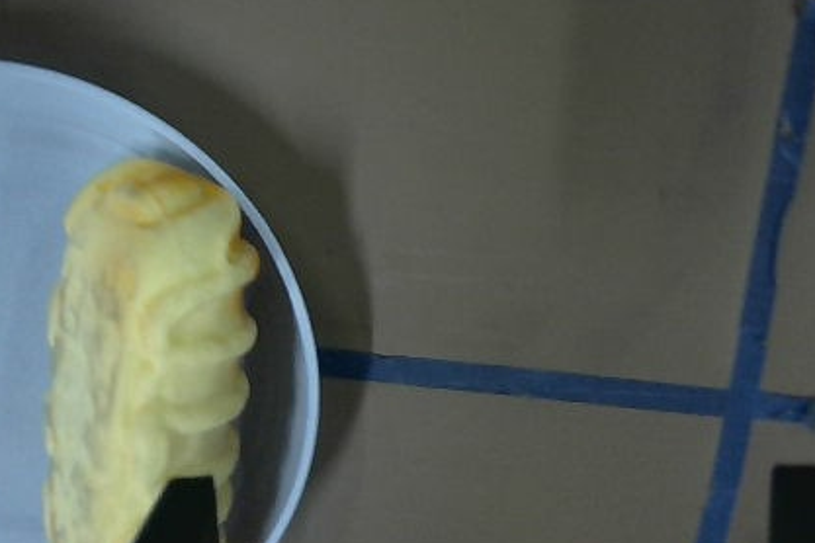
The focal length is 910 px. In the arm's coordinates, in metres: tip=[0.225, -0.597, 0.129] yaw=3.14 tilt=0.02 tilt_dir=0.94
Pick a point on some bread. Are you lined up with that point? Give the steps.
Bread: pixel (149, 325)
Going straight down, the gripper lands at: (462, 292)
Gap right in the image ≈ -0.081 m
Gap up in the image ≈ 0.011 m, ignoring height (the point only appears below the landing spot because of the viewpoint)
Image right, in the arm's axes = (cos(yaw), sin(yaw)) = (cos(3.14), sin(3.14)) = (-1.000, 0.002)
Image up, in the arm's axes = (-sin(yaw), cos(yaw)) = (-0.002, -1.000)
Move = gap right × image right + gap up × image up = -0.081 × (-1.000, 0.002) + 0.011 × (-0.002, -1.000) = (0.081, -0.011) m
Goal = tip + move = (0.225, -0.597) + (0.081, -0.011) = (0.306, -0.608) m
Length of the move = √(0.081² + (-0.011)²) = 0.082 m
Lined up (within 0.02 m)? 0.082 ≥ 0.02, so no
